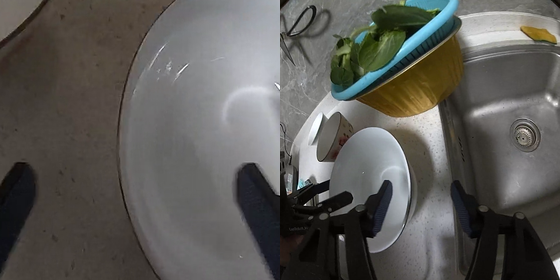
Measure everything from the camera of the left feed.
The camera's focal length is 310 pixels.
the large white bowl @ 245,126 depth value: 15.2 centimetres.
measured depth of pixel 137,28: 14.4 centimetres.
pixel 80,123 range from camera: 13.0 centimetres.
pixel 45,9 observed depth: 13.2 centimetres.
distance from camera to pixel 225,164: 14.6 centimetres.
